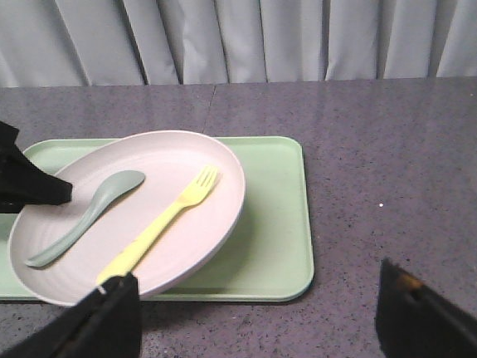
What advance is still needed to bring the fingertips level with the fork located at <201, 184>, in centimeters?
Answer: The forward distance from the fingertips along the gripper's axis to the fork located at <201, 184> is 33.6 cm.
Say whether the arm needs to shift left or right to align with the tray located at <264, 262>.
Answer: Relative to the gripper, the tray located at <264, 262> is on the right.
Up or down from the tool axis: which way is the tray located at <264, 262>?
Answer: To aim directly at the tray located at <264, 262>, the end effector must shift, in its own frame, down.
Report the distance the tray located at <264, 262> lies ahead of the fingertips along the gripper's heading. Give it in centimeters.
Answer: The gripper's remaining advance to be level with the tray located at <264, 262> is 25.1 cm.
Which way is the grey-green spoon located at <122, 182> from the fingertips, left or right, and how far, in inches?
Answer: Lining my fingers up with the grey-green spoon located at <122, 182> takes a sideways move of 6.1 in to the left.
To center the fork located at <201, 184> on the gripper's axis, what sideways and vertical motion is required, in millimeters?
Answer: The alignment correction needed for the fork located at <201, 184> in the gripper's own frame is 58 mm to the left and 86 mm down.
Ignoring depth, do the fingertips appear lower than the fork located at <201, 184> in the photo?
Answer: Yes.
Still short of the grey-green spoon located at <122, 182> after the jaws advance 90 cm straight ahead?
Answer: no
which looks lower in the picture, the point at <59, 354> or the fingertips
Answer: In the picture, the point at <59, 354> appears lower than the fingertips.
